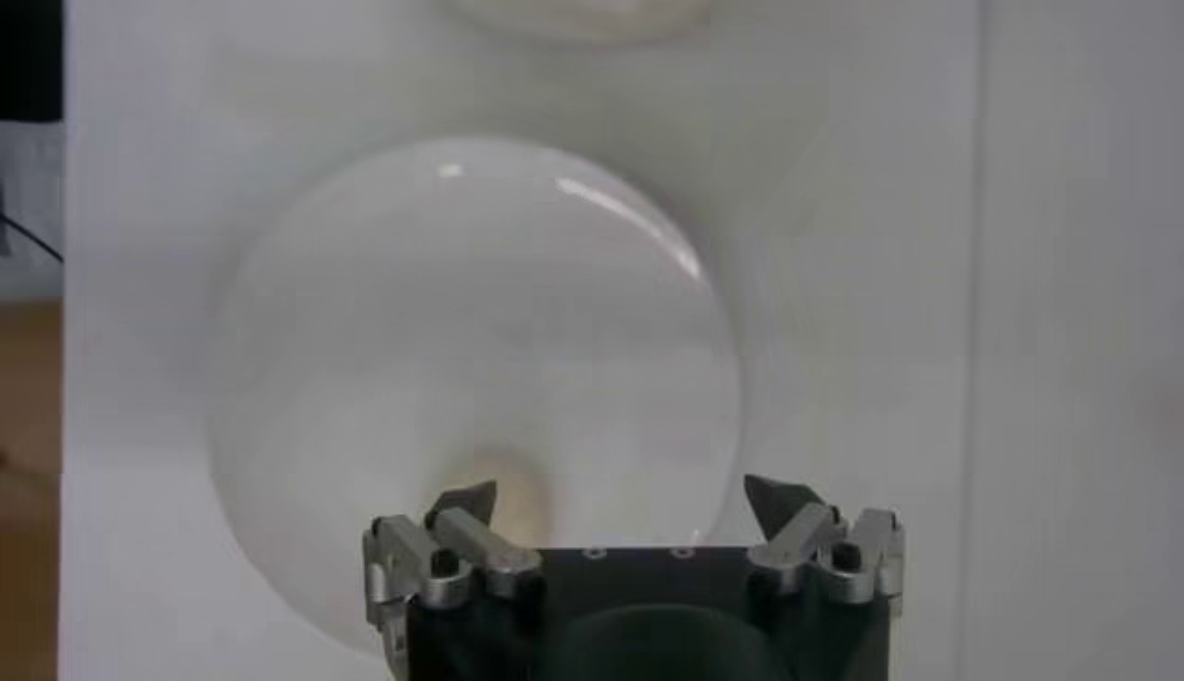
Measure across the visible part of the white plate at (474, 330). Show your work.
Physical span ≈ 30.6 cm
Opposite edges: (213, 452), (712, 292)
Span in the image = sqrt((712 - 213)^2 + (452 - 292)^2) = 524 px
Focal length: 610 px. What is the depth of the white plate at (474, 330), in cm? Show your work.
Distance from the camera = focal length * physical span / span in the image = 610 * 30.6 / 524 = 35.6 cm
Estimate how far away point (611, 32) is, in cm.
39.2
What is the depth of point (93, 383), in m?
0.34
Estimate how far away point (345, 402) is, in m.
0.36
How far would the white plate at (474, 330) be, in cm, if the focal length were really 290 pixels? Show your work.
Distance from the camera = focal length * physical span / span in the image = 290 * 30.6 / 524 = 16.9 cm
